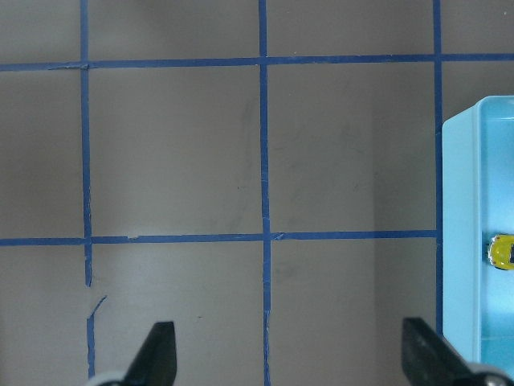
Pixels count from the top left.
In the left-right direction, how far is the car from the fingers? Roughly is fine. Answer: 30cm right
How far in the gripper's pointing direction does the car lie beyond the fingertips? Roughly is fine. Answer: 32cm
